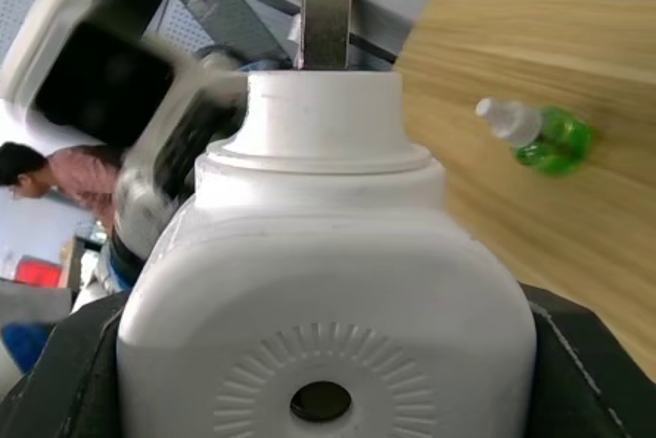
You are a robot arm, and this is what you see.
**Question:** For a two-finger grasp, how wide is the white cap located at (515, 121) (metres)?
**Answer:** 0.032 meters.

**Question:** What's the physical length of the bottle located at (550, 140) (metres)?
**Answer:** 0.067 meters.

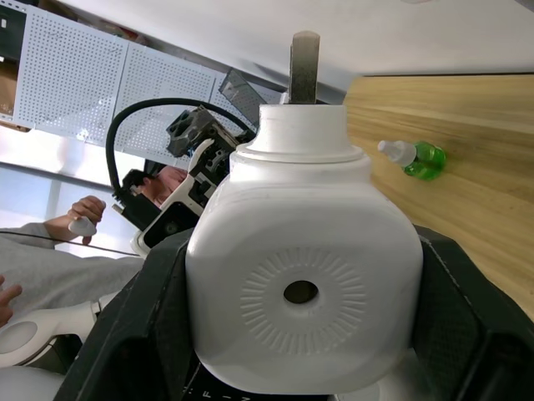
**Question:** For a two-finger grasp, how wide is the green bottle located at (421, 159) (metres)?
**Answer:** 0.037 meters.

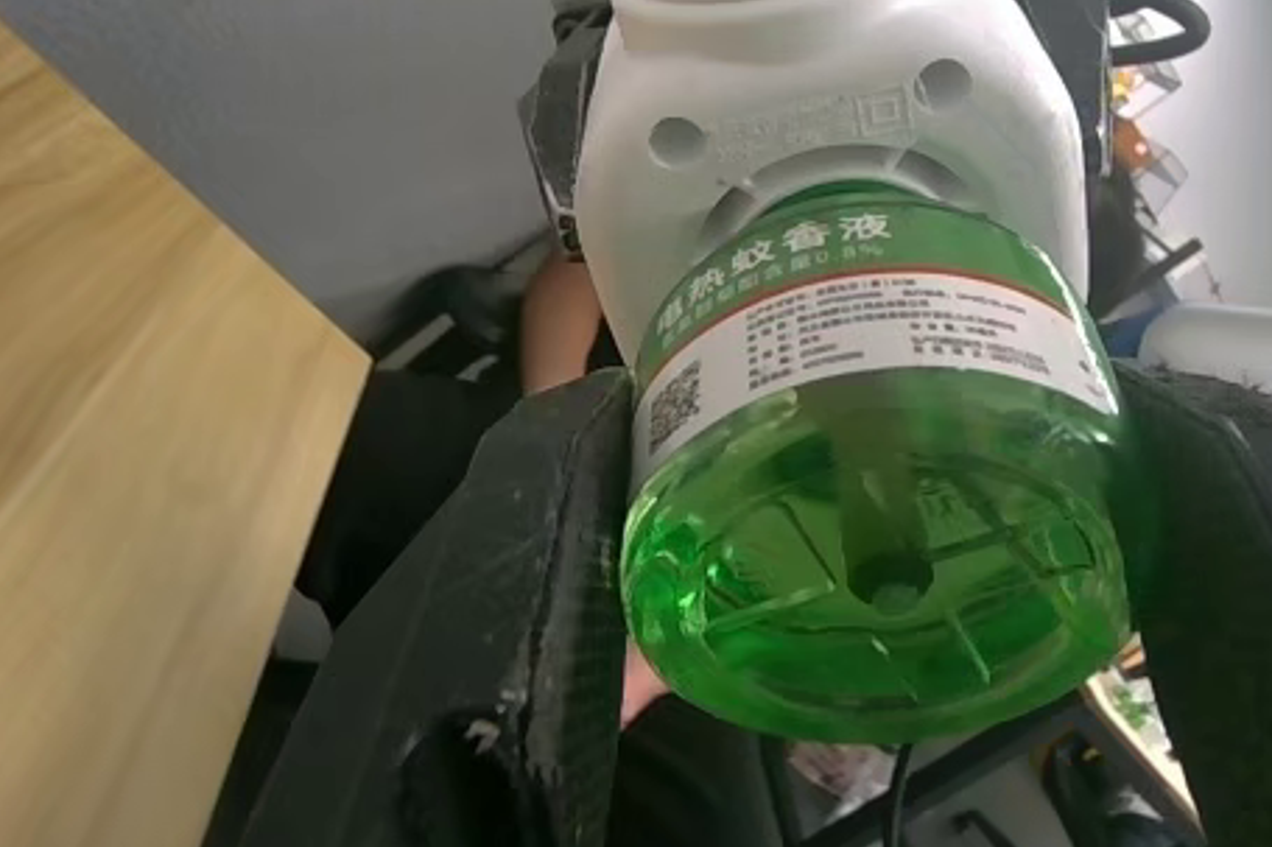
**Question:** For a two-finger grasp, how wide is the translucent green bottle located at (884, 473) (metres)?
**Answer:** 0.036 meters.

